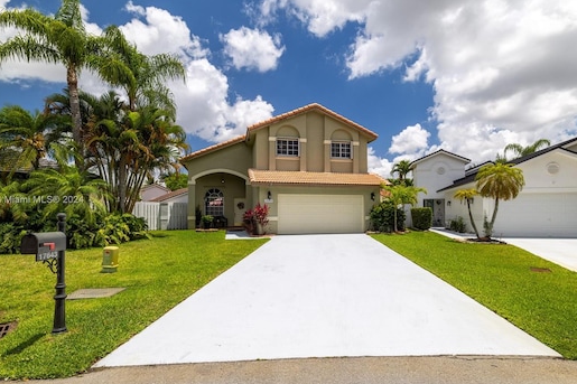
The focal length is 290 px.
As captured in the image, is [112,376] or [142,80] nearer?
[112,376]

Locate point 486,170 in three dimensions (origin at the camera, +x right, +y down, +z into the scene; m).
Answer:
(10.02, -1.06, 14.23)

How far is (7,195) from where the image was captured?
11.7m

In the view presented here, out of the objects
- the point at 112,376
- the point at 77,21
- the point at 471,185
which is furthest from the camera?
the point at 471,185

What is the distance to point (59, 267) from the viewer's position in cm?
460

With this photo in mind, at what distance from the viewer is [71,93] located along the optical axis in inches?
571

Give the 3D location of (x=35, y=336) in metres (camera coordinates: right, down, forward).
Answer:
(-3.72, 2.14, 4.35)

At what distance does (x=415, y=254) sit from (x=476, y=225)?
921 centimetres

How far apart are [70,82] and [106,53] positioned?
7.73ft

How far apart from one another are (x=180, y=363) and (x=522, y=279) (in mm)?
8553

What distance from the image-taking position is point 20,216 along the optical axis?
11.5 meters

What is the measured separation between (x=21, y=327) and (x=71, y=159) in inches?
472

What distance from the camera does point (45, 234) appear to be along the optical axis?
4401 millimetres

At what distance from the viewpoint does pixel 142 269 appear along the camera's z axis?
879cm

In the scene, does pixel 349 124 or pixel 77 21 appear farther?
pixel 349 124

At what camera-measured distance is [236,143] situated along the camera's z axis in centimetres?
2091

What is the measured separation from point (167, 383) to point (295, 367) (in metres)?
1.46

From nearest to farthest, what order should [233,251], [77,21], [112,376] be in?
[112,376], [233,251], [77,21]

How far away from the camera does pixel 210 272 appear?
8.25 m

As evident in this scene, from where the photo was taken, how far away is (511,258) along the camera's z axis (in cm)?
1038

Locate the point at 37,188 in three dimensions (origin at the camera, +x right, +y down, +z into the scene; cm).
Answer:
(-1003, -11, 1202)

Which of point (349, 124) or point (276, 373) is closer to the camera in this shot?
point (276, 373)

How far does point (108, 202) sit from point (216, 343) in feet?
44.1
